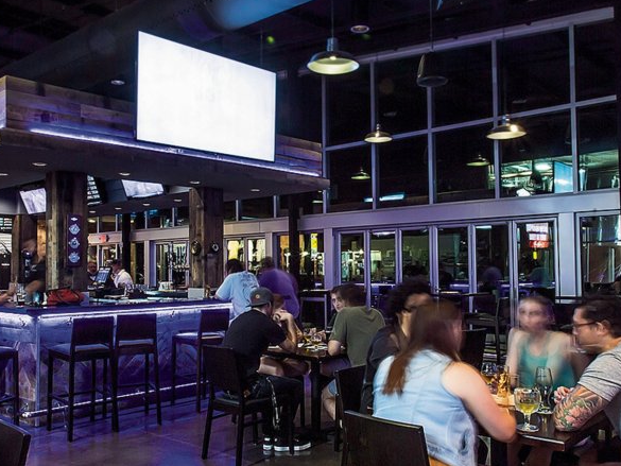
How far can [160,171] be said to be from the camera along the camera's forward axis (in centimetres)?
833

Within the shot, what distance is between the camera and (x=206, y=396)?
7.08 meters

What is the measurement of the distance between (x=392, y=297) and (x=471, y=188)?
22.5 ft

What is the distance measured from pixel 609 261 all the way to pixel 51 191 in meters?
7.69

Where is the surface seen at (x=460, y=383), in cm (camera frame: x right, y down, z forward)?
(59, 59, 235)

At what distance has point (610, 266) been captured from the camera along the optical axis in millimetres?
8669

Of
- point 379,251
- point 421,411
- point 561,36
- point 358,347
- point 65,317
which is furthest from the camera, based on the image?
point 379,251

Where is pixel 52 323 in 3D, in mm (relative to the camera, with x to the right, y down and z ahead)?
(-2543, 898, 6079)

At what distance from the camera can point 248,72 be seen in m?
8.24

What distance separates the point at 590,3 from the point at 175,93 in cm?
597

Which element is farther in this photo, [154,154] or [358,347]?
[154,154]

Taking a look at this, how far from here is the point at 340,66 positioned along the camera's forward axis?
6067 millimetres

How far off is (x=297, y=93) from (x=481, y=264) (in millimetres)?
5456

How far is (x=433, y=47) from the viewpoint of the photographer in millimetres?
10527

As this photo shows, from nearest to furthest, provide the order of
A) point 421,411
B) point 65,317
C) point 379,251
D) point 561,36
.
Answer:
point 421,411 → point 65,317 → point 561,36 → point 379,251

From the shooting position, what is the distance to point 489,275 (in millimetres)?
9841

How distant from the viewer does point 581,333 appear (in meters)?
2.67

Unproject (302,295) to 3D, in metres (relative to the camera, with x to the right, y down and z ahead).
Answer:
(-0.14, 1.17, 11.23)

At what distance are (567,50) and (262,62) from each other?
5409 millimetres

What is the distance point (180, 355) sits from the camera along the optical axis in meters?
7.13

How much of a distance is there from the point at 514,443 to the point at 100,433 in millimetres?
4111

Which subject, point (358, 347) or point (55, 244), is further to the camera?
point (55, 244)
